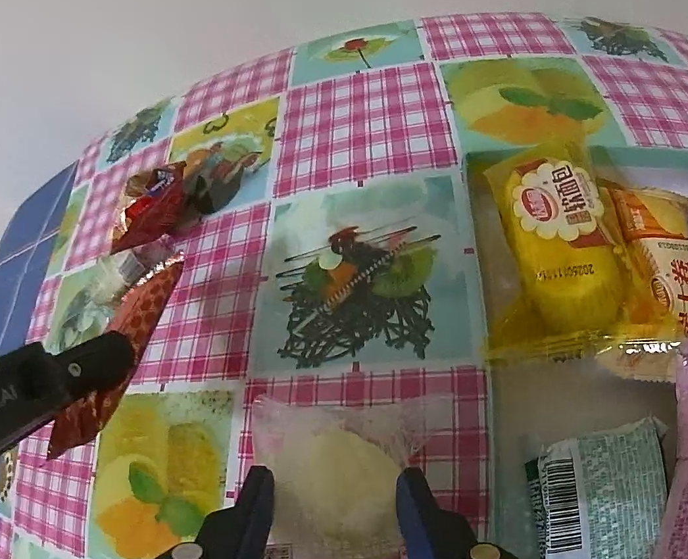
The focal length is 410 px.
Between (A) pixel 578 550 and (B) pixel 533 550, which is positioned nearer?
(A) pixel 578 550

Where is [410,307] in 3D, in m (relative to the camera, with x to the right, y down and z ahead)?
(0.033, 0.013, 0.198)

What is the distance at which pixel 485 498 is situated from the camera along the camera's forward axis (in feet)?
0.46

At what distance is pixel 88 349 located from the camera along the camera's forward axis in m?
0.13

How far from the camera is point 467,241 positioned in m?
0.21

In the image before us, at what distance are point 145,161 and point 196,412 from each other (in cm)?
27.5

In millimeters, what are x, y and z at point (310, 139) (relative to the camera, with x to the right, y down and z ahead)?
(-24, -104, 286)

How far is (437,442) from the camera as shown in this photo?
16.0 cm

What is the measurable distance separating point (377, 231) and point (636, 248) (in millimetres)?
138

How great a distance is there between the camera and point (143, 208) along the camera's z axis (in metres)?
0.25

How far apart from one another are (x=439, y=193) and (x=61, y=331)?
327 mm

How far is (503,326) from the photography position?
5.41 inches

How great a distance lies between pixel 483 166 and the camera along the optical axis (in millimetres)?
189

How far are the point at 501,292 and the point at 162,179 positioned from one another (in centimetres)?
24.0

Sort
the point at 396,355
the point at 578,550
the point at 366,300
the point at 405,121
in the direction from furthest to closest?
the point at 405,121 > the point at 366,300 > the point at 396,355 > the point at 578,550

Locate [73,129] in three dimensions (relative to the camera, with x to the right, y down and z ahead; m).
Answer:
(-0.364, -0.233, 0.448)

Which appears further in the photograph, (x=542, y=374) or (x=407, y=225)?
(x=407, y=225)

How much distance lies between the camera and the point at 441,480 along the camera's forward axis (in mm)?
151

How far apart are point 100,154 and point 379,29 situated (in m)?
0.33

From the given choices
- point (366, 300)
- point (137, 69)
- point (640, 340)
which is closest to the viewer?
point (640, 340)

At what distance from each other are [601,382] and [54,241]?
20.75 inches

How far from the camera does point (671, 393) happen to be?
0.13 meters

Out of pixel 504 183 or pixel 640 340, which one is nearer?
pixel 640 340
